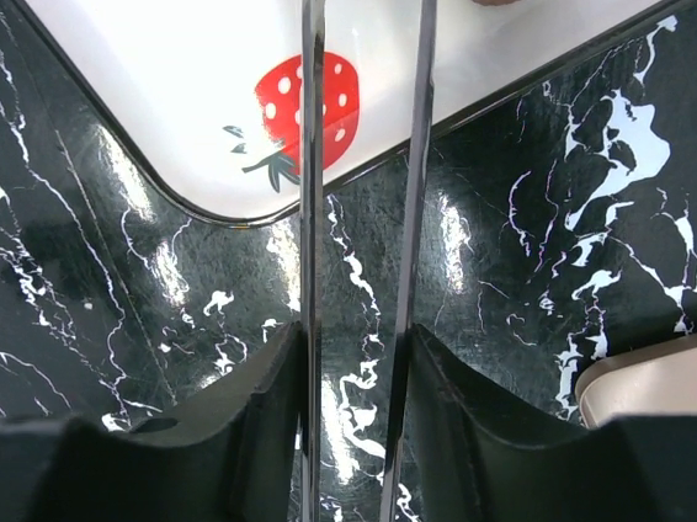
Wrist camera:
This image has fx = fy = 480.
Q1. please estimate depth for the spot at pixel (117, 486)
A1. 3.9 cm

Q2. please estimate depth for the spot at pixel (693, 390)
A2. 22.4 cm

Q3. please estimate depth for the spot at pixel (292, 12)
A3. 18.3 cm

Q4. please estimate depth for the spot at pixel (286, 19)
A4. 18.5 cm

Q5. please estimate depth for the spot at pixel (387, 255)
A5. 23.1 cm

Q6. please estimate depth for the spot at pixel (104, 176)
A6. 23.6 cm

